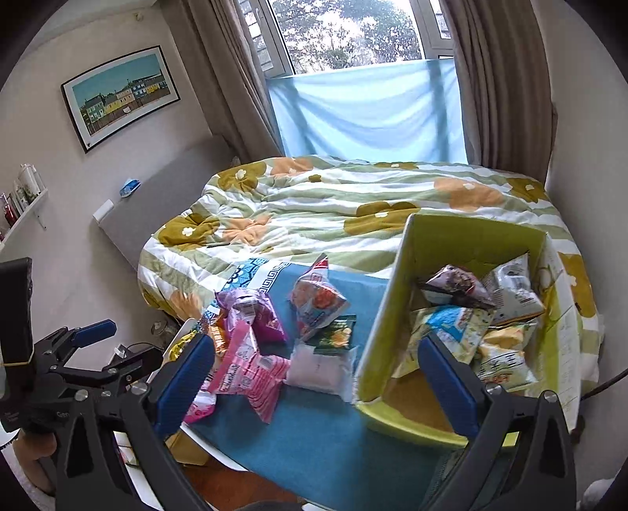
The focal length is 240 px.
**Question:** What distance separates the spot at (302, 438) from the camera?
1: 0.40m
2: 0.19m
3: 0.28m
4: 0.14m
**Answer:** 3

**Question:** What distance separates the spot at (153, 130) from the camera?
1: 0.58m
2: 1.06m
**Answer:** 2

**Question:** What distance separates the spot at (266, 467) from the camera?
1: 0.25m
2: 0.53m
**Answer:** 1

